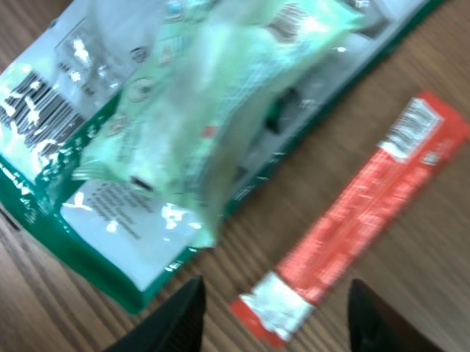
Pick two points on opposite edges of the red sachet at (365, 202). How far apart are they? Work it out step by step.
Physical span ≈ 15.7 cm
Opposite edges: (251, 333), (449, 107)
Apparent span = √((449 - 251)² + (333 - 107)²) = 300 px
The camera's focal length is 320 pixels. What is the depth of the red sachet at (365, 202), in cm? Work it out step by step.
Depth = focal length × physical span / apparent span = 320 × 15.7 / 300 = 16.7 cm
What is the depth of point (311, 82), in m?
0.161
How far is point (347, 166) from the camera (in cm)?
17.1
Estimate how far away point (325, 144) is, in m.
0.172
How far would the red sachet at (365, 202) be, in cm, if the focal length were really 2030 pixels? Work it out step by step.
Depth = focal length × physical span / apparent span = 2030 × 15.7 / 300 = 106.2 cm
